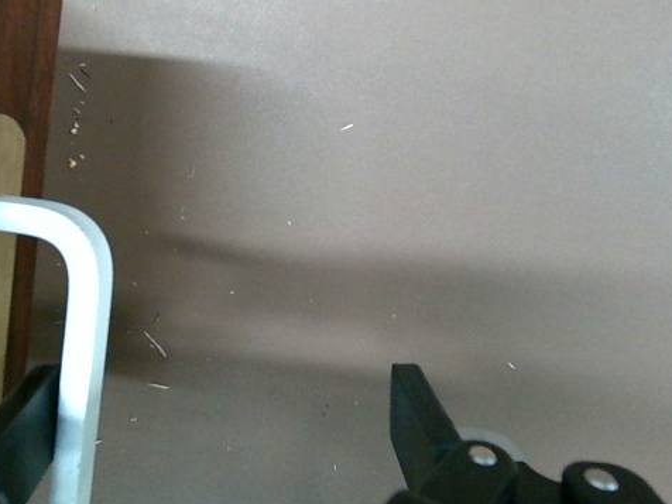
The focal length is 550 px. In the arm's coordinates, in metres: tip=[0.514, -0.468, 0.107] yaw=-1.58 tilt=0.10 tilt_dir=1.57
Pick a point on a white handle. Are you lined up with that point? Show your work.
White handle: at (60, 225)
Where the gripper would land: (268, 278)
Gap right in the image: about -0.036 m
Gap up in the image: about 0.053 m
Image right, in the arm's axes = (cos(yaw), sin(yaw)) = (cos(-1.58), sin(-1.58)) = (-0.009, -1.000)
Image up, in the arm's axes = (-sin(yaw), cos(yaw)) = (1.000, -0.009)
Move = gap right * image right + gap up * image up = -0.036 * (-0.009, -1.000) + 0.053 * (1.000, -0.009) = (0.053, 0.036) m
Target = tip + move = (0.514, -0.468) + (0.053, 0.036) = (0.567, -0.432) m
Distance to move = sqrt(0.053^2 + 0.036^2) = 0.064 m
Lined up (within 0.02 m)? 0.064 >= 0.02, so no
